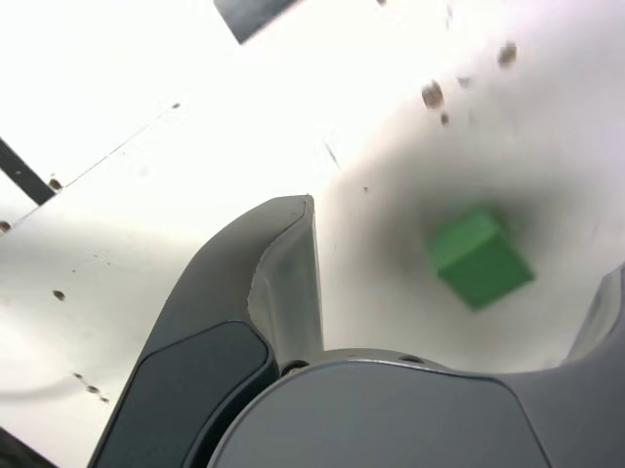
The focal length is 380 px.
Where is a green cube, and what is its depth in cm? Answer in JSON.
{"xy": [479, 257], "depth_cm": 21.2}
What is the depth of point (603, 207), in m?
0.225
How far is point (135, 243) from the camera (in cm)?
27.8
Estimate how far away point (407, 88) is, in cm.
20.6
